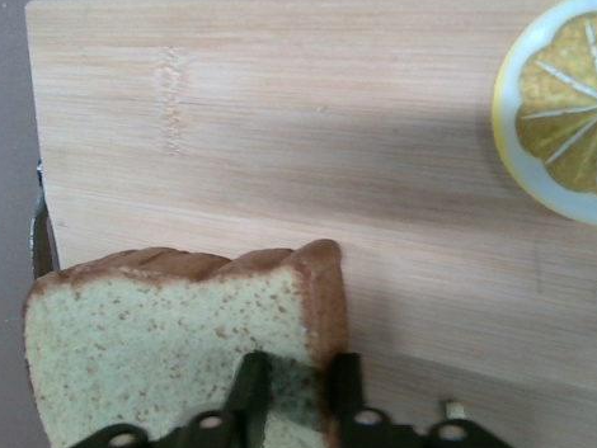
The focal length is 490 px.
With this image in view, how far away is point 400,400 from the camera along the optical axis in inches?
6.36

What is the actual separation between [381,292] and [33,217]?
0.170 m

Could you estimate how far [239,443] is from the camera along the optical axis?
13.3 cm

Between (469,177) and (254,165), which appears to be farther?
(254,165)

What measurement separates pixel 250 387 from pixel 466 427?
0.061m

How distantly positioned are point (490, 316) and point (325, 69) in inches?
3.45

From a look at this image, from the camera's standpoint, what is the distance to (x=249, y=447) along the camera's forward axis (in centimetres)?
14.3

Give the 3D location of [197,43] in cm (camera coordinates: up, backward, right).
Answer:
(6.0, -16.2, -3.3)

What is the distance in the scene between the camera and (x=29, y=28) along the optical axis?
0.631 feet

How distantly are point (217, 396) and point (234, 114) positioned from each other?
0.313 feet

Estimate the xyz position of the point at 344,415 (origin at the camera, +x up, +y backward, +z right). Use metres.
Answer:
(-0.047, -0.123, 0.012)

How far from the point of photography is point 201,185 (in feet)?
0.577

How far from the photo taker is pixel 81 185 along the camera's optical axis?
0.203 meters

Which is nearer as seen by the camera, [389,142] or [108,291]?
[389,142]

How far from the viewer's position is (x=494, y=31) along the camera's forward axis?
0.121 m

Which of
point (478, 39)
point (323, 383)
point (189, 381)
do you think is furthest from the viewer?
point (189, 381)

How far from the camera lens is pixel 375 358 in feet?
0.531

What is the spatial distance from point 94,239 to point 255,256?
0.081 meters

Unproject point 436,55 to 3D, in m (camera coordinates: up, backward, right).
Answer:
(0.046, -0.129, 0.037)

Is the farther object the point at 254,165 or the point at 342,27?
the point at 254,165

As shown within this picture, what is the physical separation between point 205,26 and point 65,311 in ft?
0.394

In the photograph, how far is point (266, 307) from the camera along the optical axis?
0.501 ft

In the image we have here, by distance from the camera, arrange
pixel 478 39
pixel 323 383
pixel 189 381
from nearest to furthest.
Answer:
pixel 478 39
pixel 323 383
pixel 189 381
